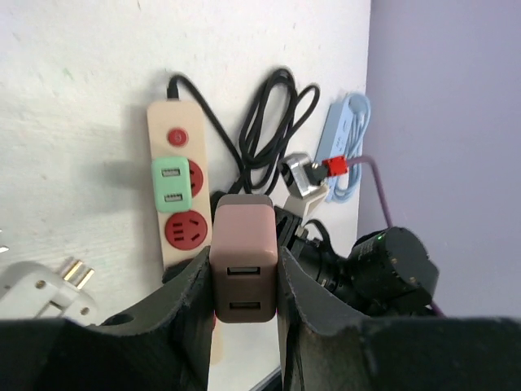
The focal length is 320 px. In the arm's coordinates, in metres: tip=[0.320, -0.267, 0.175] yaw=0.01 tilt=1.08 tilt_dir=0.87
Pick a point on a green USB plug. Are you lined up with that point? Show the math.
Green USB plug: pixel (171, 171)
Spot straight below the gripper: (91, 214)
Offset right in the picture: about 0.024 m
Offset up in the picture: about 0.035 m
Picture right, in the arm's axes = (cos(yaw), sin(yaw)) = (cos(0.01), sin(0.01)) = (1.000, 0.010)
Picture up, in the arm's axes = (-sin(yaw), cos(yaw)) = (-0.010, 1.000)
Move = offset right * picture right + offset up * picture up = 0.024 * (1.000, 0.010) + 0.035 * (-0.010, 1.000) = (0.024, 0.035) m
New position = tip + move = (0.320, -0.267) + (0.024, 0.035) = (0.344, -0.232) m
Length of the move = sqrt(0.024^2 + 0.035^2) = 0.042 m
Lined up (within 0.02 m)? 0.042 >= 0.02, so no
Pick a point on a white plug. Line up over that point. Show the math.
White plug: pixel (33, 292)
Spot straight below the gripper: (91, 214)
Offset right in the picture: about -0.045 m
Offset up in the picture: about -0.048 m
Picture right, in the arm's axes = (cos(yaw), sin(yaw)) = (cos(0.01), sin(0.01)) = (1.000, 0.010)
Picture up, in the arm's axes = (-sin(yaw), cos(yaw)) = (-0.010, 1.000)
Move = offset right * picture right + offset up * picture up = -0.045 * (1.000, 0.010) + (-0.048) * (-0.010, 1.000) = (-0.045, -0.048) m
New position = tip + move = (0.320, -0.267) + (-0.045, -0.048) = (0.275, -0.315) m
Length of the move = sqrt((-0.045)^2 + (-0.048)^2) = 0.066 m
Already lined up (within 0.02 m)? 0.066 >= 0.02, so no
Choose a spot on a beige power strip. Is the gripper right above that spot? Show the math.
Beige power strip: pixel (176, 121)
Spot straight below the gripper: (91, 214)
Offset right in the picture: about 0.056 m
Offset up in the picture: about 0.074 m
Picture right, in the arm's axes = (cos(yaw), sin(yaw)) = (cos(0.01), sin(0.01)) = (1.000, 0.010)
Picture up, in the arm's axes = (-sin(yaw), cos(yaw)) = (-0.010, 1.000)
Move = offset right * picture right + offset up * picture up = 0.056 * (1.000, 0.010) + 0.074 * (-0.010, 1.000) = (0.055, 0.075) m
New position = tip + move = (0.320, -0.267) + (0.055, 0.075) = (0.375, -0.192) m
Length of the move = sqrt(0.055^2 + 0.075^2) = 0.093 m
Lined up (within 0.02 m)? 0.093 >= 0.02, so no
